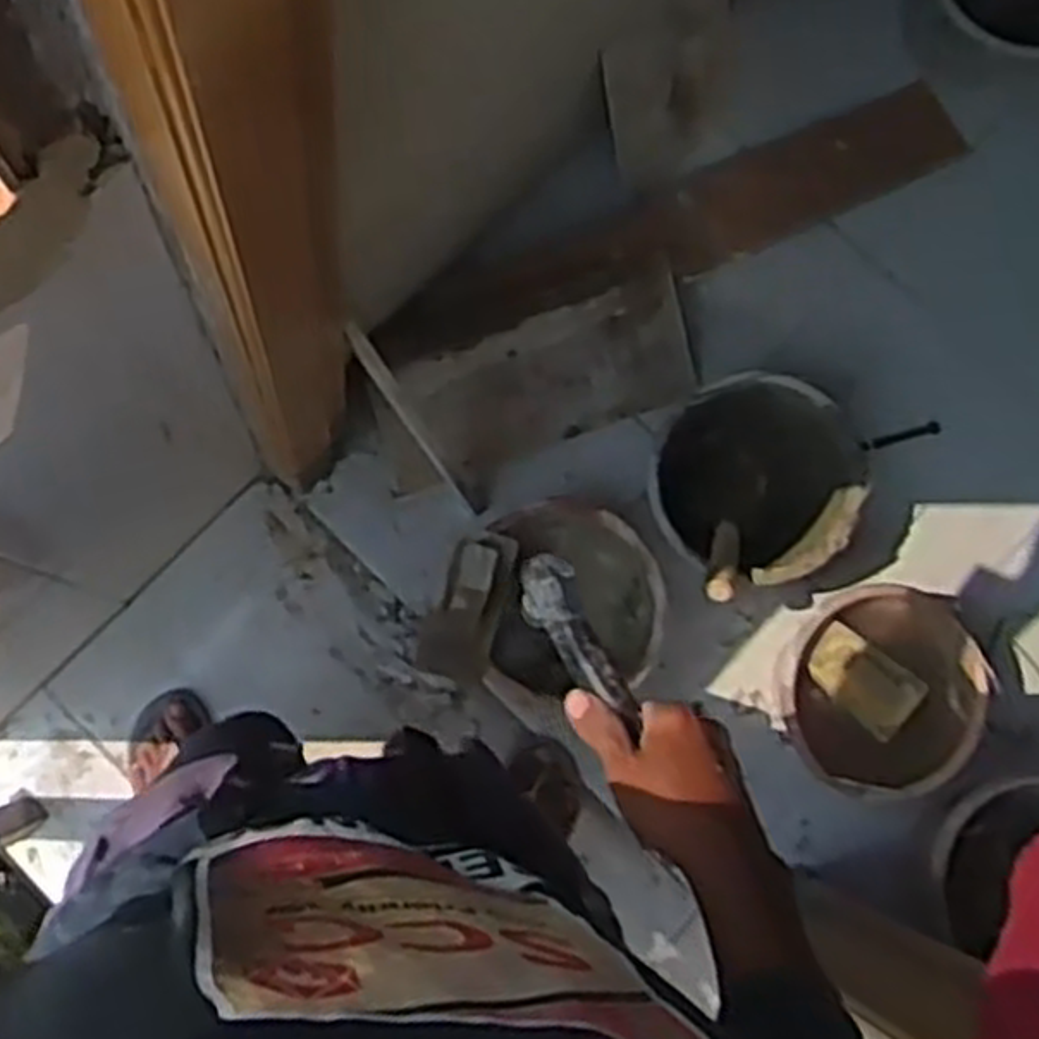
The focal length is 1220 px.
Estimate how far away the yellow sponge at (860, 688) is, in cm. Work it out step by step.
Edge pixels: (814, 642), (910, 719)
Physical span ≈ 13.8 cm
Apparent span = √((910 - 814)² + (719 - 642)²) = 123 px
Depth = focal length × physical span / apparent span = 1220 × 13.8 / 123 = 136.9 cm
